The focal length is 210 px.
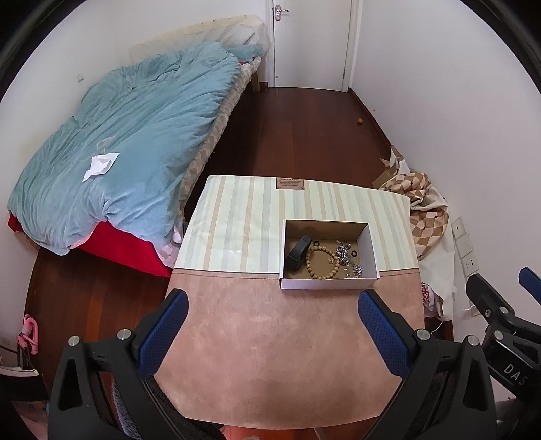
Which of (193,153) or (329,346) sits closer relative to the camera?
(329,346)

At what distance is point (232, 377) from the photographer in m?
0.31

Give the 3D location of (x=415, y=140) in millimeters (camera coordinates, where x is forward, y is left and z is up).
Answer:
(958, -876, 544)

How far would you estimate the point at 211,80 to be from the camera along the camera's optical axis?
0.75m

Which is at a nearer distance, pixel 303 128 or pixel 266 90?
pixel 303 128

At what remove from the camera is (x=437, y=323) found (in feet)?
2.18

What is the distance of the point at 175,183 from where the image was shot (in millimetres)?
481

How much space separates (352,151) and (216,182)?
115.0 cm

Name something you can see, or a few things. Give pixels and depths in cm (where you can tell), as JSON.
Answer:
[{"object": "crumpled cloth", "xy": [426, 217], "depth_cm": 73.6}, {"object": "bead bracelet", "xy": [322, 262]}, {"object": "wristband", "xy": [298, 252], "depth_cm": 38.7}, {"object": "bed", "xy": [128, 142], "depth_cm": 43.1}, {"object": "table", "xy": [237, 338], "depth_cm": 34.8}, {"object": "box", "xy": [327, 283], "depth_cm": 35.2}]

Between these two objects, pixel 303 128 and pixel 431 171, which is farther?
pixel 303 128

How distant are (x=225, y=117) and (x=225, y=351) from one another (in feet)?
2.90

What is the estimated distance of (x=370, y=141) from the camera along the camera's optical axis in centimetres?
141.5

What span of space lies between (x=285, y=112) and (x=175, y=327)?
1901mm

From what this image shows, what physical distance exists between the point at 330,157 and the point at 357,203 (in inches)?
35.64

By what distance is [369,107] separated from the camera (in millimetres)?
1542

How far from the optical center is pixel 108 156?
39.4 cm

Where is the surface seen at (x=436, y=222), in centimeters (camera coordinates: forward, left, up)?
(69.3, -71.1, 3.0)

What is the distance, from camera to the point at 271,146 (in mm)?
1359
